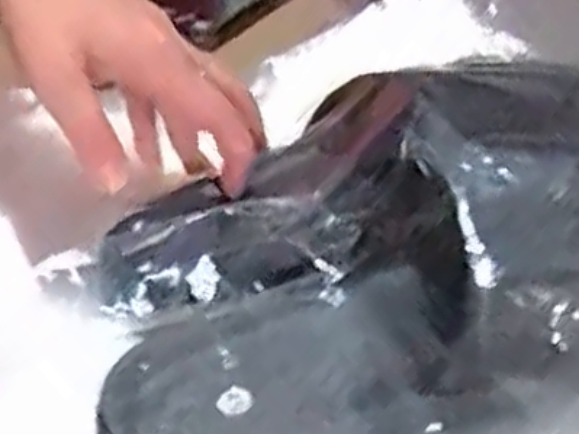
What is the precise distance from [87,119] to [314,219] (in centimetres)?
11.2

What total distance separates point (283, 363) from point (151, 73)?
0.500 feet

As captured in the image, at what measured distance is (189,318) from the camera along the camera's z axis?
0.410m

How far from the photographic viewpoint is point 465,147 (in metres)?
0.385

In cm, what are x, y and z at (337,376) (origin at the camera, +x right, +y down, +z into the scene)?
(1.9, 6.2, 37.2)

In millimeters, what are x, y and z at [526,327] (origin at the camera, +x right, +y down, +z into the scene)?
(84, 39, 341)

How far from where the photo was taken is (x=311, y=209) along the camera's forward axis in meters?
0.421

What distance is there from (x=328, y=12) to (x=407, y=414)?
1.457ft

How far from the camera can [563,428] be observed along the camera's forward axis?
12.90 inches

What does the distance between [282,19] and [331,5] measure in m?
0.045

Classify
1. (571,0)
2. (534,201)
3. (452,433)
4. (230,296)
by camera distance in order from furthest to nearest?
(571,0) > (230,296) > (534,201) > (452,433)

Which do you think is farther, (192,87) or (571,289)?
(192,87)

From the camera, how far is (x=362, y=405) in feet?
1.170

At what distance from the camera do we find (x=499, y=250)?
0.355m

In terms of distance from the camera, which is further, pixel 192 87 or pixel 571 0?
pixel 571 0

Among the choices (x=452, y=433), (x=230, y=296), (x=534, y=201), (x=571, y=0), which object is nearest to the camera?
(x=452, y=433)

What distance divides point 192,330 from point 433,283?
10.5 cm

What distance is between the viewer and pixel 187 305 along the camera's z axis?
41.3 cm

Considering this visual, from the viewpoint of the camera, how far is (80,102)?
17.25 inches

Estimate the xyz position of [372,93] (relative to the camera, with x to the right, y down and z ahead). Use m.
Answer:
(0.038, -0.057, 0.450)

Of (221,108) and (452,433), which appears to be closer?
(452,433)

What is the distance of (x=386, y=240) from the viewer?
0.393 metres

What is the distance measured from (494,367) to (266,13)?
0.482 m
